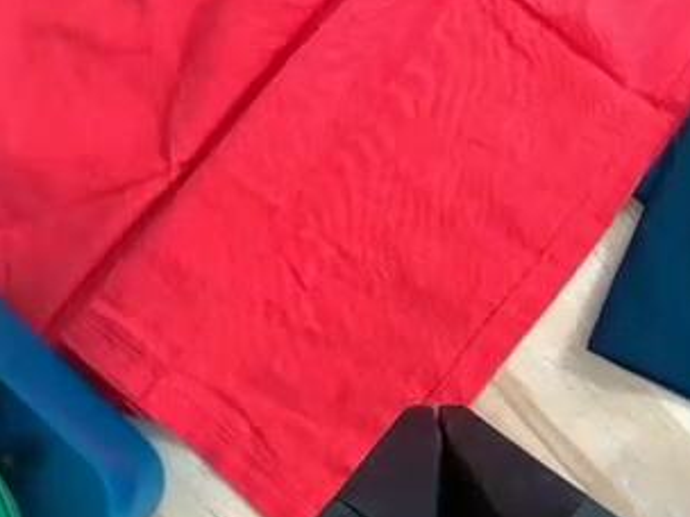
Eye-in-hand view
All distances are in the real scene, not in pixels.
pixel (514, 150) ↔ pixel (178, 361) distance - 6 inches
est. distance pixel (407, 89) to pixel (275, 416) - 6 inches
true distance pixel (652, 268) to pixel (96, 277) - 9 inches
